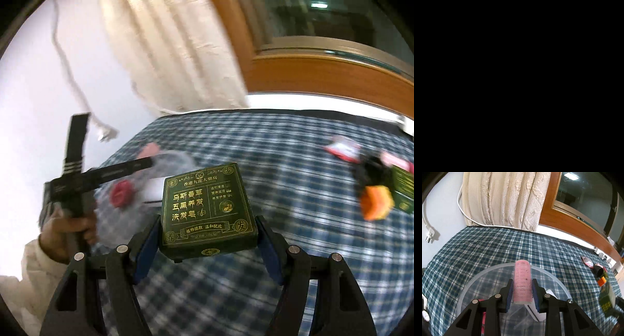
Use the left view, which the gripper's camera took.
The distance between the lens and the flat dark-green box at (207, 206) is 10.6 centimetres.
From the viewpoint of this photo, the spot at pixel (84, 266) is 5.3 centimetres away.
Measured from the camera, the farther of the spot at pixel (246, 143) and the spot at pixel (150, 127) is the spot at pixel (150, 127).
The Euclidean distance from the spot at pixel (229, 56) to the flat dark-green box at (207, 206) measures 42.9 centimetres.
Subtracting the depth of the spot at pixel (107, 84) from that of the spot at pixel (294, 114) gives -10.8 centimetres.
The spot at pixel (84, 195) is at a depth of 15.2 centimetres.
